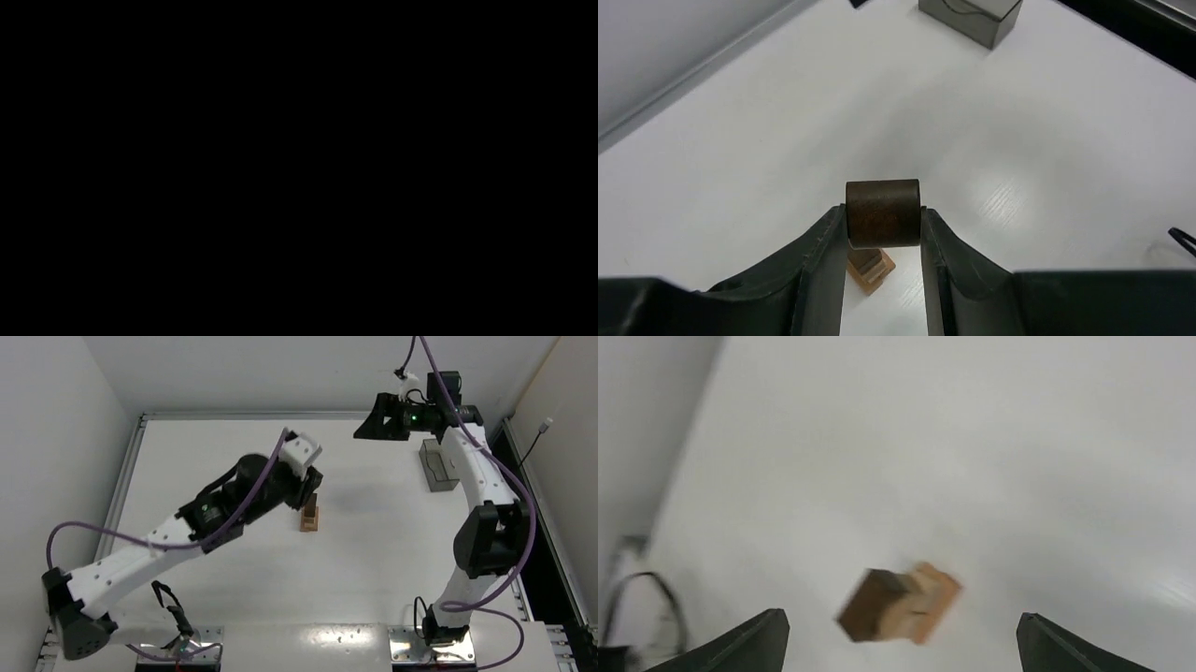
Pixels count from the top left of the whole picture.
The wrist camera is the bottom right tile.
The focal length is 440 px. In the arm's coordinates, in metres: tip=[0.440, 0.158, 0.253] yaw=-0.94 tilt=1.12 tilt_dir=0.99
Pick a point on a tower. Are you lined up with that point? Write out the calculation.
Tower: at (898, 605)
Where the gripper would land if lowered vertically: (1088, 623)
Gap right in the image ≈ -0.138 m
Gap up in the image ≈ 0.018 m
Image right, in the arm's axes = (cos(yaw), sin(yaw)) = (cos(-0.94), sin(-0.94)) = (0.590, -0.808)
Image up, in the arm's axes = (-sin(yaw), cos(yaw)) = (0.808, 0.590)
Move = gap right × image right + gap up × image up = -0.138 × (0.590, -0.808) + 0.018 × (0.808, 0.590) = (-0.067, 0.122) m
Goal = tip + move = (0.440, 0.158) + (-0.067, 0.122) = (0.373, 0.280) m
Length of the move = √((-0.067)² + 0.122²) = 0.139 m
Lined up (within 0.02 m)? 0.139 ≥ 0.02, so no
